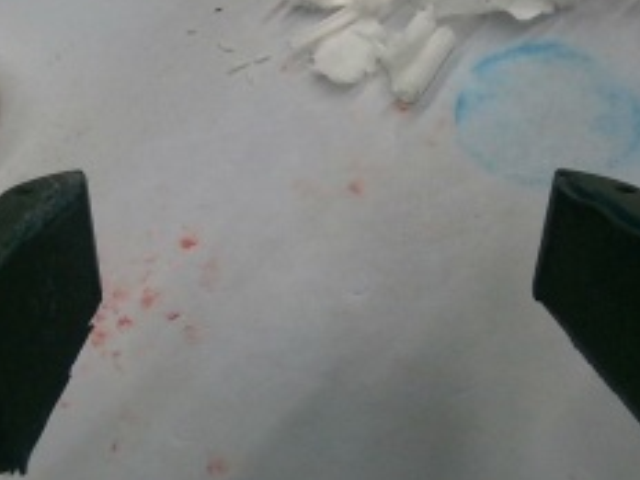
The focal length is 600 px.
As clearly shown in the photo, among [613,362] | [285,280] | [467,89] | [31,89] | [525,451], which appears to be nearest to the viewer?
[613,362]

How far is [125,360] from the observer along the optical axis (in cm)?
14.2

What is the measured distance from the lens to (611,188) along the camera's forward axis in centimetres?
9.1

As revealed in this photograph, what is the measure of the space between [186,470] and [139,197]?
0.259 feet

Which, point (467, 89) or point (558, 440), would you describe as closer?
point (558, 440)

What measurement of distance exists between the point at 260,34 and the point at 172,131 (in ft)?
0.150

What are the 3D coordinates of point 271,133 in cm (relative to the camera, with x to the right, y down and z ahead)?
(-1.4, -3.0, 17.2)

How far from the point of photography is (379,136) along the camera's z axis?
0.537ft

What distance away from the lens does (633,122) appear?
15.1 cm

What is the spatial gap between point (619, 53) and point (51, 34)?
7.63 inches

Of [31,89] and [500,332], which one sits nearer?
[500,332]

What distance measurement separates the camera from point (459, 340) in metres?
0.129

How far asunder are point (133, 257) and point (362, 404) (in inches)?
2.88

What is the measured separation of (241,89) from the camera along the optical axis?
7.27 inches

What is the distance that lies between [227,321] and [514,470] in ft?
0.228

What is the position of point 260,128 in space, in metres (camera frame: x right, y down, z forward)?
(-0.017, -0.032, 0.174)

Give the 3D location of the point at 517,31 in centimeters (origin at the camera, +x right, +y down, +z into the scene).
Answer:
(5.6, -5.9, 17.4)

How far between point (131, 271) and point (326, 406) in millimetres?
65

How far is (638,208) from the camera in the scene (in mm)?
86

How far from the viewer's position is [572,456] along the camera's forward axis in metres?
0.113

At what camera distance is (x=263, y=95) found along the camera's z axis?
7.13 inches

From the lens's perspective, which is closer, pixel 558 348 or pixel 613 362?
pixel 613 362

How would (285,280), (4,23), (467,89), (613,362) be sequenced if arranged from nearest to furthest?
(613,362), (285,280), (467,89), (4,23)
